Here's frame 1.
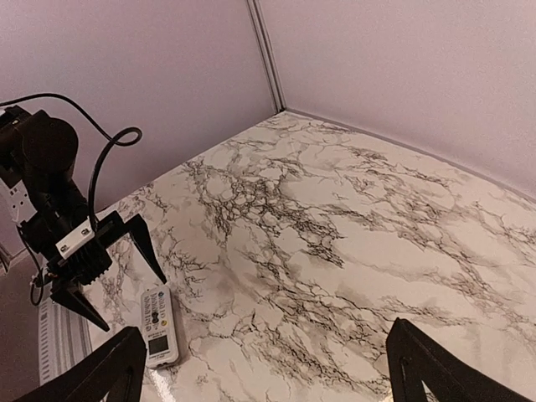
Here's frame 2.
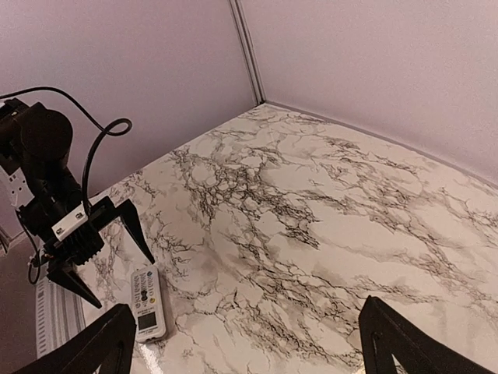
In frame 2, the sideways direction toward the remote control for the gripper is left.
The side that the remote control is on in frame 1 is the left.
